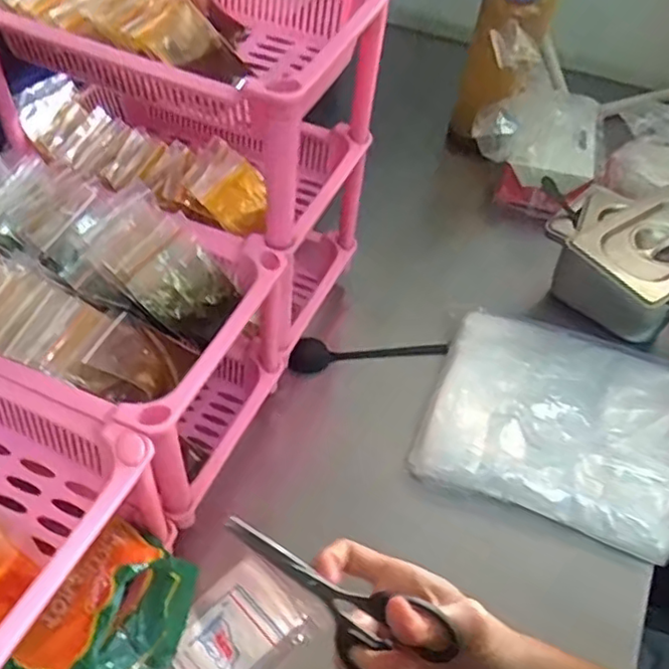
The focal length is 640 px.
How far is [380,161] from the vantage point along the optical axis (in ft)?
3.52

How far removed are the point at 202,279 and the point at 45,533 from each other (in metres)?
0.24

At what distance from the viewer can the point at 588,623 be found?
593mm

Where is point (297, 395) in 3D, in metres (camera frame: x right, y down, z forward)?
(-0.042, 0.070, 0.709)

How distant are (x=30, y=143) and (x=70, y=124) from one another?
46 millimetres

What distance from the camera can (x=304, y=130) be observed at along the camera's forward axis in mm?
690

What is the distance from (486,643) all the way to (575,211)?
568 millimetres

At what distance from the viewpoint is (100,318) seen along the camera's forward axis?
20.00 inches

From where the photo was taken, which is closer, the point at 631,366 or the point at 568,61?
the point at 631,366

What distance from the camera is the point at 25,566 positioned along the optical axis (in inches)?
14.61

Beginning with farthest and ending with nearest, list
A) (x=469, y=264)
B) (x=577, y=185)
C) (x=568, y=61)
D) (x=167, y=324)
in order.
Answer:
(x=568, y=61) > (x=469, y=264) > (x=577, y=185) > (x=167, y=324)

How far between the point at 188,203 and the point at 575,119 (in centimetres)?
60.0

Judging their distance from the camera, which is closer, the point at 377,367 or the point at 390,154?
the point at 377,367

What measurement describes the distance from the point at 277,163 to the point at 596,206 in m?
0.42

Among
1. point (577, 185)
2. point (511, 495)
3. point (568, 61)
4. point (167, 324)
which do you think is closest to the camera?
point (167, 324)

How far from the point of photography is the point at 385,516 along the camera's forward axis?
0.64 meters

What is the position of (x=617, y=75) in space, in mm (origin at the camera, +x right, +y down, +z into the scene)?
(483, -437, 1188)

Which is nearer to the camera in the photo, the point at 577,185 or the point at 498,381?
the point at 498,381

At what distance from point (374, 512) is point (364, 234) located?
57.7 cm

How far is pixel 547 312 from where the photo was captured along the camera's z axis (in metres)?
0.82

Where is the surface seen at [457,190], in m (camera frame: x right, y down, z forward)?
(0.184, -0.214, 1.014)

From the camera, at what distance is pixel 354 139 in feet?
2.17

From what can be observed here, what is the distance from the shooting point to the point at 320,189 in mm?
712
